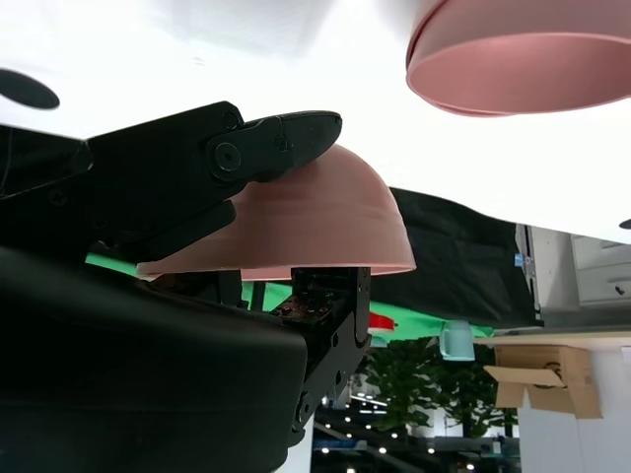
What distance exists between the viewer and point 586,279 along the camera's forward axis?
1551mm

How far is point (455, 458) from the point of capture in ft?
14.735

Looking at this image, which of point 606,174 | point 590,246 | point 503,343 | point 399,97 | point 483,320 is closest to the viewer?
point 399,97

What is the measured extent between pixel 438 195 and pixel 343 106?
245 millimetres

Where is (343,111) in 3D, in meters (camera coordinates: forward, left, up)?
(0.372, -0.024, 0.122)

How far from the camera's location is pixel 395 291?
2.823ft

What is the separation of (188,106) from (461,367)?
3488 mm

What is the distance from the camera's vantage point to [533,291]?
0.971 metres

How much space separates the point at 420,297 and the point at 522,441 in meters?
1.648

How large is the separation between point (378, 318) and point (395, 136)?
1.913 feet

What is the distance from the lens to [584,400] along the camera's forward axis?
162.2cm

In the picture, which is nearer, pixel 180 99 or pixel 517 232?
pixel 180 99

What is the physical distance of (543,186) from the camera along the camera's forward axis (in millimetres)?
510

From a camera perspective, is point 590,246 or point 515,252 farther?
point 590,246

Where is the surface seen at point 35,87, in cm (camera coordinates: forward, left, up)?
(35.1, 25.8, 13.9)

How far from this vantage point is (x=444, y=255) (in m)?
0.910

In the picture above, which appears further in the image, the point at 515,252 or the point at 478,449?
the point at 478,449

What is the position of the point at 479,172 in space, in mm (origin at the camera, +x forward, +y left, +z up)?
(481, -200, 83)

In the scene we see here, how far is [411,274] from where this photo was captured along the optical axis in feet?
2.884

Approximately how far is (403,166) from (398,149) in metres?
0.042

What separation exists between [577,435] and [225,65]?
2144 millimetres

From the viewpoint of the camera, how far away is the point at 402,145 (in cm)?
42.6

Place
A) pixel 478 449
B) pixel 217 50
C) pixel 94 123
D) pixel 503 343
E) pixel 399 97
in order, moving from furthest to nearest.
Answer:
pixel 478 449, pixel 503 343, pixel 94 123, pixel 399 97, pixel 217 50
